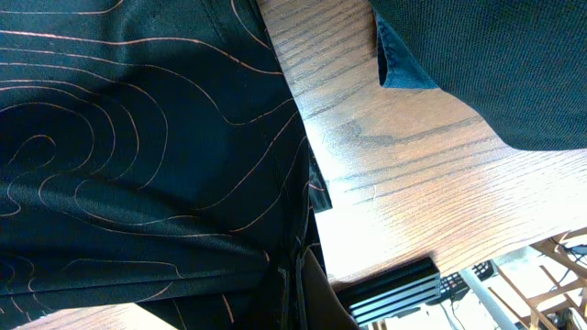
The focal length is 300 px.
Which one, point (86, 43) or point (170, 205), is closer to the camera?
point (86, 43)

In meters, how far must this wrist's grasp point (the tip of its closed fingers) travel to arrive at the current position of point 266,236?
0.128

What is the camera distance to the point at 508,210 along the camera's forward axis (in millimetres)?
304

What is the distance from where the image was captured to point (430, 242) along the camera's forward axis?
311mm

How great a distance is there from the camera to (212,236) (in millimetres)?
215

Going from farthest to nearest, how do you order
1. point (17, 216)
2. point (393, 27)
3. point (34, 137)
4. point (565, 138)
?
1. point (17, 216)
2. point (34, 137)
3. point (565, 138)
4. point (393, 27)

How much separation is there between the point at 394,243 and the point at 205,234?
0.189 metres

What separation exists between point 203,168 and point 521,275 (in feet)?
10.697

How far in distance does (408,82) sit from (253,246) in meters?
0.153

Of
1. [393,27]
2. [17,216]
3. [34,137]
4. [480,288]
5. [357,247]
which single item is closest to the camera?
[393,27]

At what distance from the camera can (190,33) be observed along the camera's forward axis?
0.151 metres

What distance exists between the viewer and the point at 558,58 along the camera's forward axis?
99mm

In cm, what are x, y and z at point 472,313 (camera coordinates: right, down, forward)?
(146.0, 119.9, 236.3)

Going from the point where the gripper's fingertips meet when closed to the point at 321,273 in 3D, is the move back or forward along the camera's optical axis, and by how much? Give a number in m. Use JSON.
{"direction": "back", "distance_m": 0.017}

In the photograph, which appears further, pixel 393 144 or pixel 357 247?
pixel 357 247

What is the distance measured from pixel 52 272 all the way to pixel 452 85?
0.281m

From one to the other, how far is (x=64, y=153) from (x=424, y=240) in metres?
0.314

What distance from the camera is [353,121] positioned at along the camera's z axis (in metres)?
0.202

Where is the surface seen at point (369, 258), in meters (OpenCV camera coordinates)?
(0.081, 0.098, 0.305)

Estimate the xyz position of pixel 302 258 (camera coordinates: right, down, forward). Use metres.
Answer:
(0.003, 0.028, 0.086)

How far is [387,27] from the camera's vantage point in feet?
0.478

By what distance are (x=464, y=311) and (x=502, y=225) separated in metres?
2.572

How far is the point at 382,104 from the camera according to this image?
199mm

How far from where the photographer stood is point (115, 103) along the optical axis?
0.545 ft

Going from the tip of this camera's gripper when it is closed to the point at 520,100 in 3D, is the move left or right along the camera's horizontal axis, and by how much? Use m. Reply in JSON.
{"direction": "right", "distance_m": 0.094}

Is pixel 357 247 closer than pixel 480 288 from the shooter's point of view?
Yes

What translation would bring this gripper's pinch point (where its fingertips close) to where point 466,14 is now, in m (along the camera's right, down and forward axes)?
(0.056, -0.083, 0.000)
